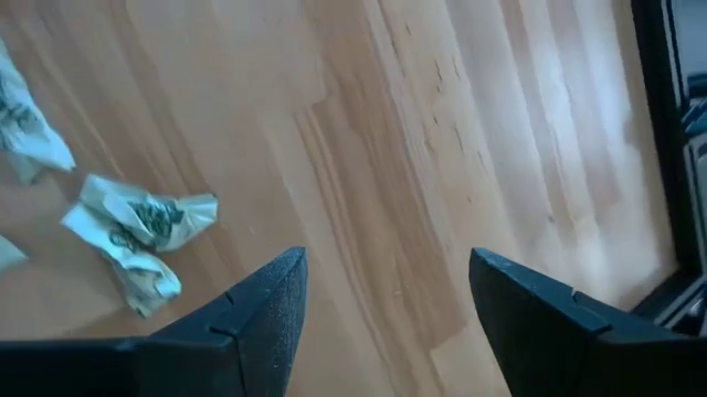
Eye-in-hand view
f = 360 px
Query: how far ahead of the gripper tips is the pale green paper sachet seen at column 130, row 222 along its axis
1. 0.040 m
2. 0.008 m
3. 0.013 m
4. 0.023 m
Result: 1
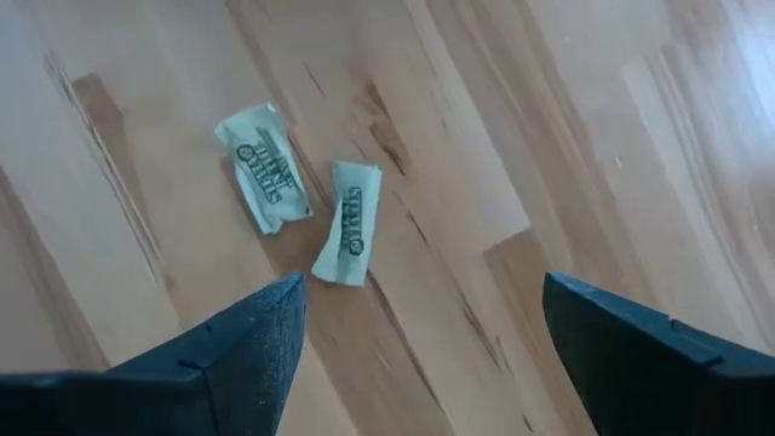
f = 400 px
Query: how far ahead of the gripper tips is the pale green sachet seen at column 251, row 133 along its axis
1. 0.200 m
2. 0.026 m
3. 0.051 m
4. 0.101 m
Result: 4
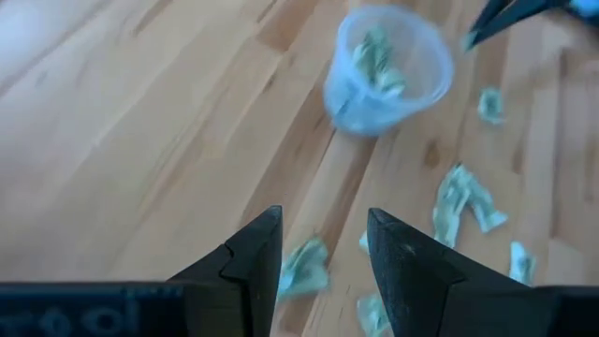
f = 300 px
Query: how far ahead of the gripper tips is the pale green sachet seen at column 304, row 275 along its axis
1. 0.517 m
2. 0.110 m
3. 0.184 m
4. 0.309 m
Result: 2
